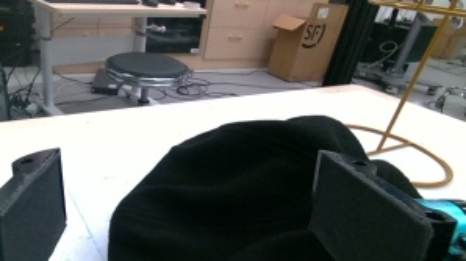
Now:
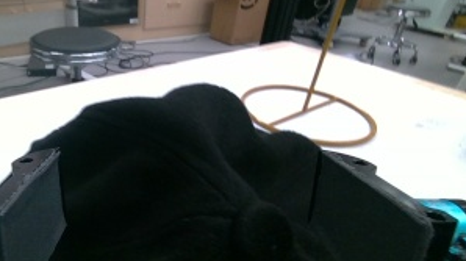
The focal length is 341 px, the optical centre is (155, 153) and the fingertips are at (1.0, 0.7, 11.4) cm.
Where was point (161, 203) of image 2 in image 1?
[299, 199]
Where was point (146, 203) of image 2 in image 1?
[286, 198]
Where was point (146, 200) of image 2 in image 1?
[286, 196]
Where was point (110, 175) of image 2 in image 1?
[258, 176]
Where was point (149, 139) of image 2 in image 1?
[291, 154]
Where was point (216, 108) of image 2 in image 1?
[338, 134]
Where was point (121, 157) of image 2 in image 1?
[267, 164]
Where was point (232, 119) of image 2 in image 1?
[347, 147]
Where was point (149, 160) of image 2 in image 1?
[290, 168]
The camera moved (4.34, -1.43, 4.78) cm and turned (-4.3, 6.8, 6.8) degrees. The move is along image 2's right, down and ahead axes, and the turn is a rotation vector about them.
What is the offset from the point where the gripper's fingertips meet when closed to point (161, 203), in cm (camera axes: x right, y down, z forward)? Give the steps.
In image 1: (299, 199)
Lens distortion: small
Without the rotation = (299, 199) rotated by (4.3, -6.8, -6.8) degrees = (256, 158)
Shift in x = 256 - 161 = 95 px
Pixels from centre = 256 - 155 = 101 px
Depth = (focal length × move right - pixels from centre × move ahead) / shift = (341 × 4.34 - 101 × 4.78) / 95 = (1479.94 - 482.78) / 95 = 997.16 / 95 = 10.5 cm
Right of the camera = (x - centre x) × depth / focal length = (161 - 155) × 10.5 / 341 = 0.2 cm
Down from the camera = (y - centre y) × depth / focal length = (203 - 153) × 10.5 / 341 = 1.5 cm
From the fingertips = (right, down, depth) - fingertips = (0.2, 1.5, 10.5) - (1.0, 0.7, 11.4) = (-0.8, 0.8, -0.9) cm
Would the fingertips close on that exact spot? yes
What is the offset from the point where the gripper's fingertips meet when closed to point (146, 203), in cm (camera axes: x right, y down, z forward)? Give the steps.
In image 1: (286, 198)
Lens distortion: small
Without the rotation = (286, 198) rotated by (4.3, -6.8, -6.8) degrees = (244, 158)
Shift in x = 244 - 146 = 98 px
Pixels from centre = 244 - 155 = 89 px
Depth = (focal length × move right - pixels from centre × move ahead) / shift = (341 × 4.34 - 89 × 4.78) / 98 = (1479.94 - 425.42) / 98 = 1054.52 / 98 = 10.8 cm
Right of the camera = (x - centre x) × depth / focal length = (146 - 155) × 10.8 / 341 = -0.3 cm
Down from the camera = (y - centre y) × depth / focal length = (203 - 153) × 10.8 / 341 = 1.6 cm
From the fingertips = (right, down, depth) - fingertips = (-0.3, 1.6, 10.8) - (1.0, 0.7, 11.4) = (-1.3, 0.9, -0.6) cm
Would the fingertips close on that exact spot? yes
